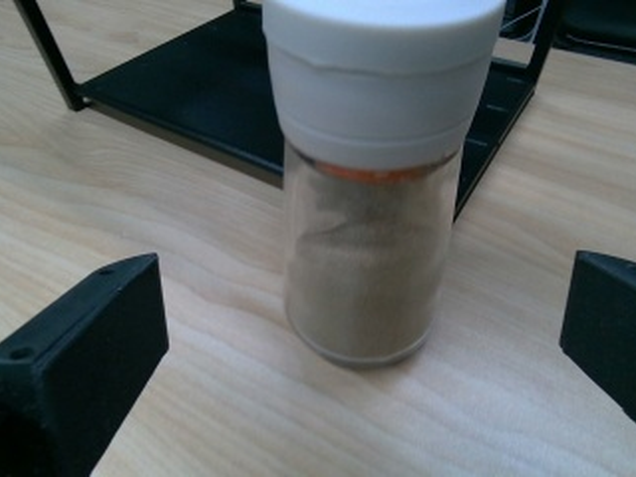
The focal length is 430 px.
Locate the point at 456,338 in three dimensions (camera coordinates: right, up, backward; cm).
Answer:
(5.8, -4.2, -17.9)

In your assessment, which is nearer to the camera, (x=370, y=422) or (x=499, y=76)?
(x=370, y=422)

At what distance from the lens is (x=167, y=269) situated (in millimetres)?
206

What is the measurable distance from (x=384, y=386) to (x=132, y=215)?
157 mm

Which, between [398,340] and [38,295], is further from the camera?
[38,295]

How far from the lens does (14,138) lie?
283 mm

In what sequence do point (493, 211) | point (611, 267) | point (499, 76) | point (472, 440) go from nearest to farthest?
1. point (611, 267)
2. point (472, 440)
3. point (493, 211)
4. point (499, 76)

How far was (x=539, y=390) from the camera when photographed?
0.163 m

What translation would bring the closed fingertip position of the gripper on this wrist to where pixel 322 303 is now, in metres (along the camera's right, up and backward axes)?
(-0.008, -0.017, -0.045)

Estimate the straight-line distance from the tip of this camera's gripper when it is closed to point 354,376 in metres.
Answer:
0.074

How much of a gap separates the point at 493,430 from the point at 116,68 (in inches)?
13.51

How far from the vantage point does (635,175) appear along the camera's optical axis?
0.250 metres

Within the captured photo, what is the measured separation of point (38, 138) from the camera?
283 millimetres

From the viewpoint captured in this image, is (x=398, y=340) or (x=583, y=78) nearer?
(x=398, y=340)

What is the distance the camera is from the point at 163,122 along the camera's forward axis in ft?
0.914

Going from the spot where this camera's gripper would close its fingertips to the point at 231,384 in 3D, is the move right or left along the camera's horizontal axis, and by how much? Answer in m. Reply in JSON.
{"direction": "left", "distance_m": 0.044}

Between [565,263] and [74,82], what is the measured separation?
33.2 centimetres

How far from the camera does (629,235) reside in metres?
0.215

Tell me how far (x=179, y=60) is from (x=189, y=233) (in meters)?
0.184

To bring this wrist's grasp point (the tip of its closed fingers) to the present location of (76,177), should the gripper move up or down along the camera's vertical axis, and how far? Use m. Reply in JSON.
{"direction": "up", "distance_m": 0.042}

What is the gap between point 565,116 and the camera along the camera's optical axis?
0.297 metres

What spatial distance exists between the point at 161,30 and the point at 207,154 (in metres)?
0.213

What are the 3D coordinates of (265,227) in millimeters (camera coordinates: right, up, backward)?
(-27, 6, -224)

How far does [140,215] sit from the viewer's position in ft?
0.759

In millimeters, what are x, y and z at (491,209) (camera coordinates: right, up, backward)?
(93, 15, -230)

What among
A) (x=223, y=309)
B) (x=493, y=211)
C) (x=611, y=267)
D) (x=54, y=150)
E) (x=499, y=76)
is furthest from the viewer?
(x=499, y=76)

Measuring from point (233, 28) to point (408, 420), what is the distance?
1.169 ft
